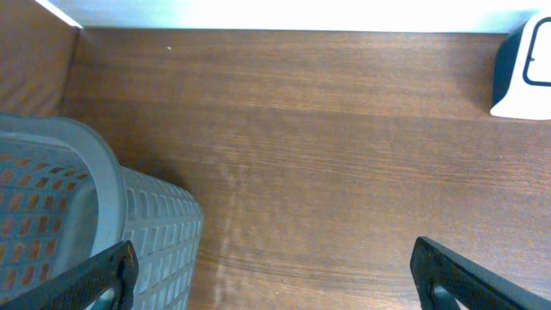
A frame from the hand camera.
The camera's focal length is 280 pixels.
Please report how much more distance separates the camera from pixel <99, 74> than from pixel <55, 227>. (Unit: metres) 0.118 meters.
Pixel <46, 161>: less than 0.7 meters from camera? Yes.
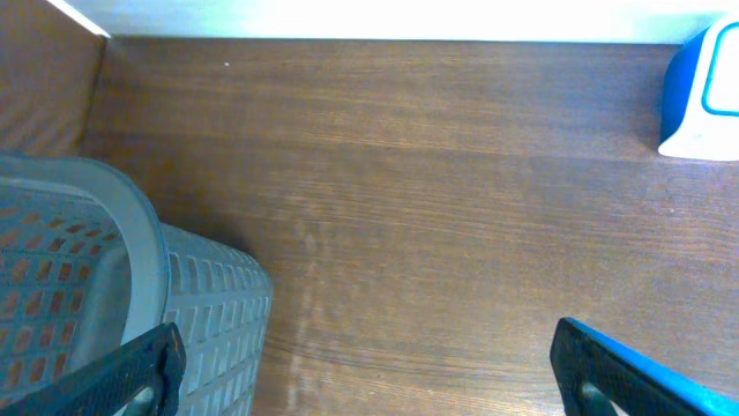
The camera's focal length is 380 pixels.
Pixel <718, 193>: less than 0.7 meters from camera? Yes.
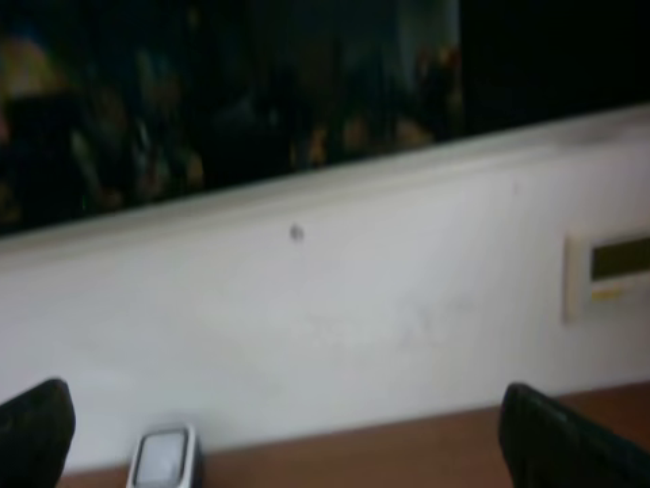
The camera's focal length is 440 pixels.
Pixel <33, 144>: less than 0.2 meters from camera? No.
